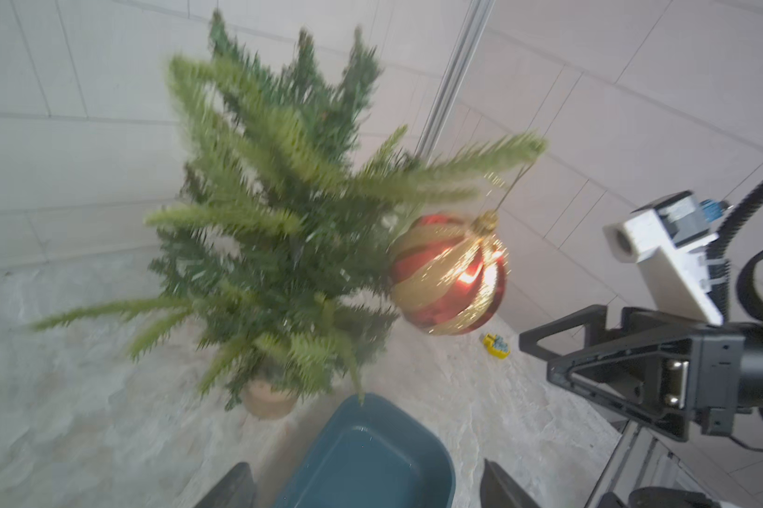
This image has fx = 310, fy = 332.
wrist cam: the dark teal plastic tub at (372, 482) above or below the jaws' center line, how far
down by 11.6 inches
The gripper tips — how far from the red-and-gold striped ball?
4.7 inches
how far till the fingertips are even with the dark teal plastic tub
7.6 inches
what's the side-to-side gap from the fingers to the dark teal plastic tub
right by 0.2 inches
